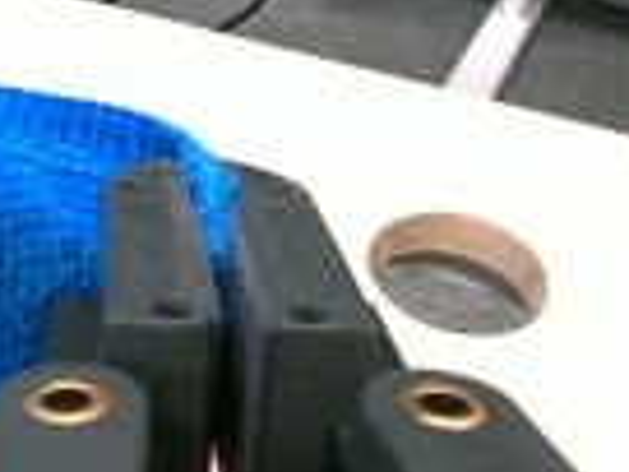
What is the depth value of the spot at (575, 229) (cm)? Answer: 31.5 centimeters
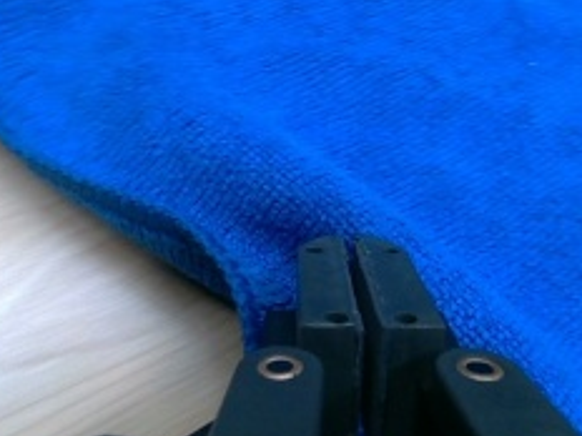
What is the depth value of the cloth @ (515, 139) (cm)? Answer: 19.4 centimeters
